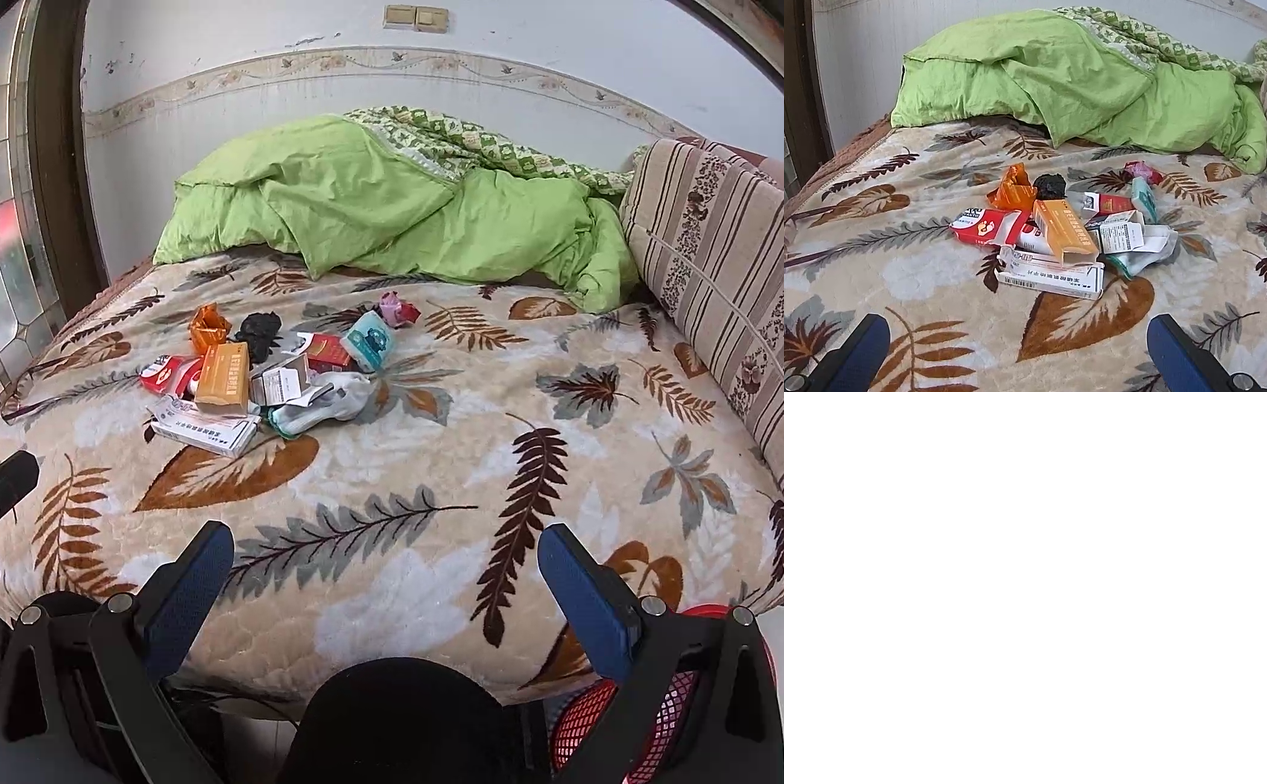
Compute the depth of the orange wrapper @ <1013, 188> in camera coordinates.
about 41.3cm
Does the green quilt @ <1070, 82> lie farther from the camera than the spot at <1163, 195>? Yes or no?
yes
Is distance camera to the white box @ <1050, 277> smaller than 16cm? Yes or no?
no
Determine whether the orange carton @ <1063, 229> is positioned at a distance of less than 60cm from the camera. Yes or no?
yes
How far back from the lens is the spot at <1209, 332>?
about 26.2cm
what is distance between the orange carton @ <1063, 229> and the orange wrapper @ <1013, 188>
about 10.3cm
How far are the spot at <814, 237> and the spot at <1007, 139> from each other?
about 47.1cm
